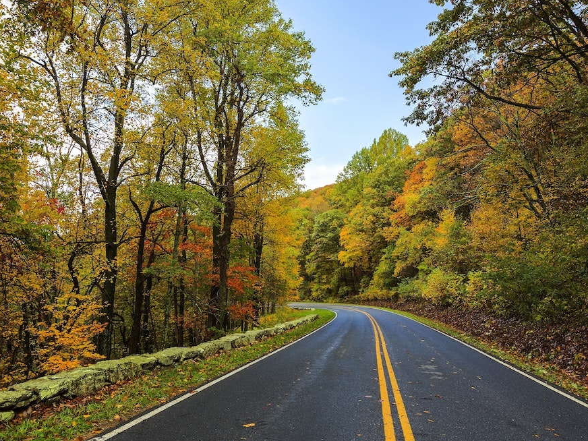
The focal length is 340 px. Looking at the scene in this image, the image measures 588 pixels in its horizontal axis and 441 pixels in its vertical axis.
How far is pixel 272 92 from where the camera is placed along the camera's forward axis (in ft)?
45.4

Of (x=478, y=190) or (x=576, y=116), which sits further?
(x=478, y=190)

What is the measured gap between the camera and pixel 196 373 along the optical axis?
7.83 meters

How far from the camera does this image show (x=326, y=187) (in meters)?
76.0

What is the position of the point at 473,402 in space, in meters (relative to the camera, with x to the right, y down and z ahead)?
(2.91, 2.94, 5.87)

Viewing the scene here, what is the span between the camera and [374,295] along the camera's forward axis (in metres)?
40.7

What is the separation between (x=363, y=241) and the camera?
39.5 metres

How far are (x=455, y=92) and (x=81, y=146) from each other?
12.5m

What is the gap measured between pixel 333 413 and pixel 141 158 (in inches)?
461

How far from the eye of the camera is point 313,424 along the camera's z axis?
4721mm

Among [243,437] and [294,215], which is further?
[294,215]

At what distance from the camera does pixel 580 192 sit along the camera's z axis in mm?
12217

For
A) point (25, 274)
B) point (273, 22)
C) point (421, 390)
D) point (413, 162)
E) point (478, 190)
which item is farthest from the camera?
point (413, 162)

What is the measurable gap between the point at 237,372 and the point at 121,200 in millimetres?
12689

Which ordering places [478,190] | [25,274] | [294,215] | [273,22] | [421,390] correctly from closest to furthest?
[421,390]
[25,274]
[273,22]
[478,190]
[294,215]

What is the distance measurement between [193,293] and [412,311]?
63.5 feet

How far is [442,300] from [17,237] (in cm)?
2377

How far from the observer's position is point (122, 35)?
455 inches

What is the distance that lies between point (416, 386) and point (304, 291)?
5178 cm

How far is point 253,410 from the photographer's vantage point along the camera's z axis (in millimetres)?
5280

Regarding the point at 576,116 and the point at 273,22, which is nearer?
the point at 576,116

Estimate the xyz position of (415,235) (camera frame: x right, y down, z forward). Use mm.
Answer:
(9935, 1181, 28903)

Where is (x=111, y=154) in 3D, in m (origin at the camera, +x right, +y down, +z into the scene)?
(-6.94, -2.54, 12.76)
